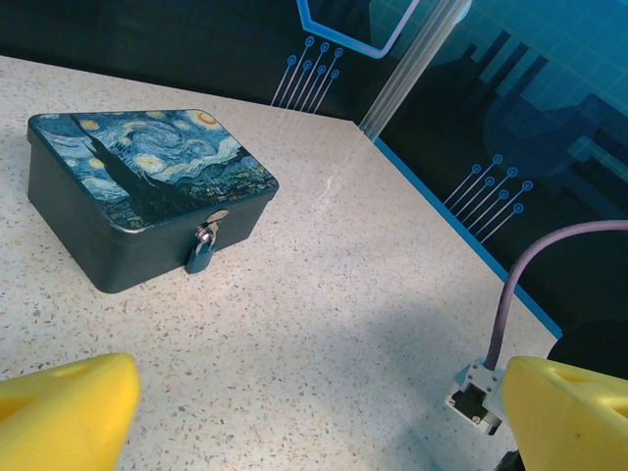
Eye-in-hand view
Which edge of the padlock near (x=203, y=250), right or left as the camera sees it, should a person grab to hold it at the end nearest the gripper?
Answer: Right.
Which side of the padlock near (x=203, y=250) do I nudge, left or right, so it ends up farther from the middle of the image?
Answer: Right.
Scanning the photo from its right edge to its left, does the centre come after or before the starry tin near (x=147, y=186)?
Answer: Before.
